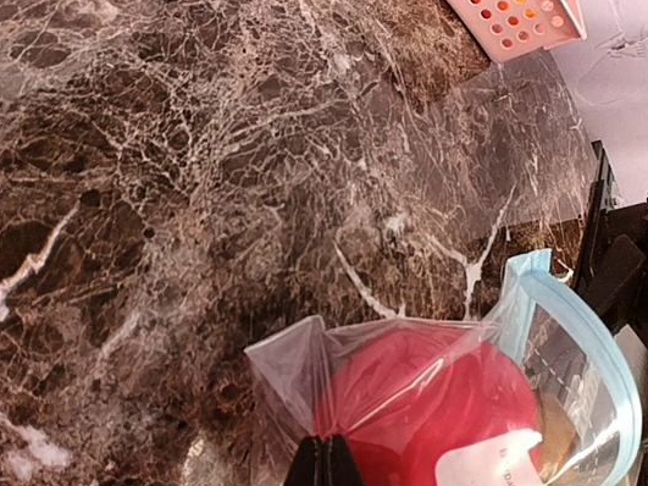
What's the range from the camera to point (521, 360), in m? Roughly 0.123 metres.
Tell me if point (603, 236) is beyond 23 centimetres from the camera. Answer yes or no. Yes.
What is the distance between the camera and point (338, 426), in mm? Roughly 98 millimetres.
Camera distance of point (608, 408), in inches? Roughly 4.2 inches.
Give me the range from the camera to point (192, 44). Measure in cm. Roughly 13.7 centimetres.
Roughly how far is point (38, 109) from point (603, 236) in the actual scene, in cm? Roughly 49.1 centimetres.
